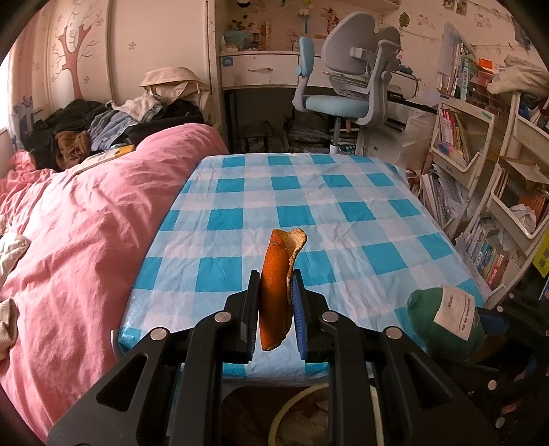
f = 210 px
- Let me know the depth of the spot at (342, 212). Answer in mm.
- about 344 millimetres
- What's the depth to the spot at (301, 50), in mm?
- about 599 millimetres
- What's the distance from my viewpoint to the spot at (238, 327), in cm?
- about 7.6 centimetres
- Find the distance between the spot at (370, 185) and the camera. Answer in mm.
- about 416 millimetres
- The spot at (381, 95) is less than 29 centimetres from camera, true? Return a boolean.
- false
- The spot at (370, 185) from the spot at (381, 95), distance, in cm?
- about 51.0 centimetres
